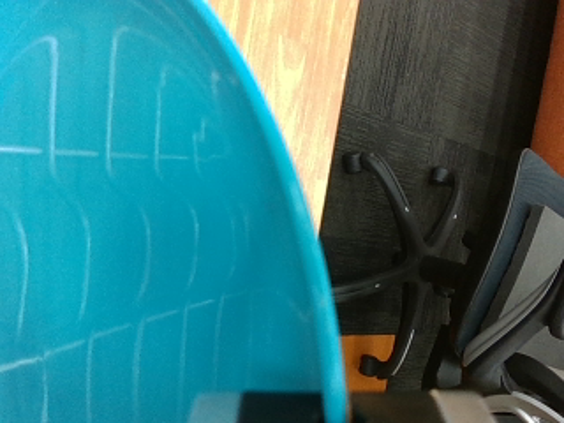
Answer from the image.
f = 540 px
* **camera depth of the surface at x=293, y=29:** 0.34 m
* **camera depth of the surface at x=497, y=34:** 1.69 m
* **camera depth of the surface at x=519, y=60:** 1.77 m
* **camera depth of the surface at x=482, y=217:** 1.76 m
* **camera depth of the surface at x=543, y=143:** 1.54 m
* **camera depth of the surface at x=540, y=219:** 1.07 m
